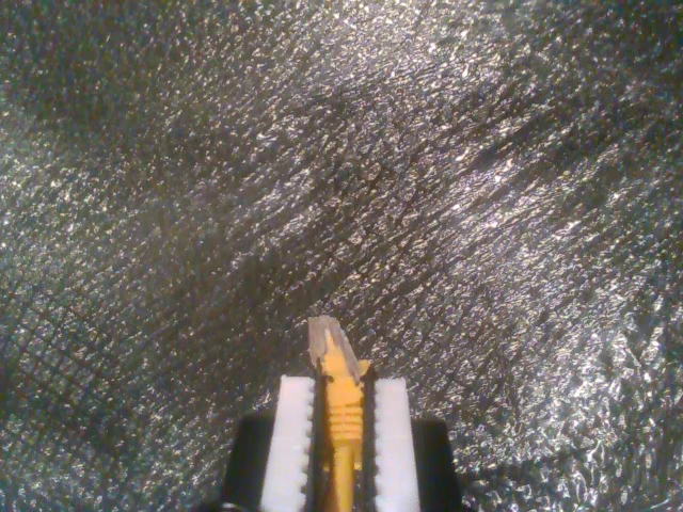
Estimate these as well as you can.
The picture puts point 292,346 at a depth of 28.9cm.
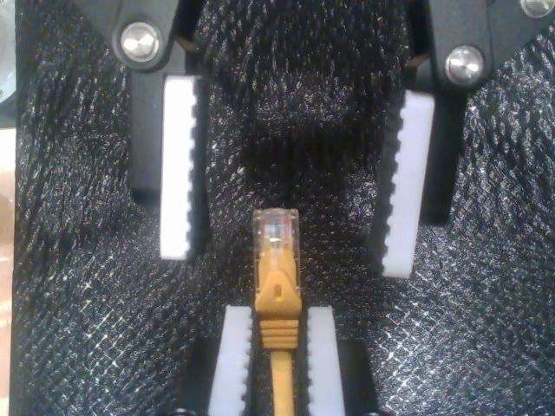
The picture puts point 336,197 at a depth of 36.9cm.
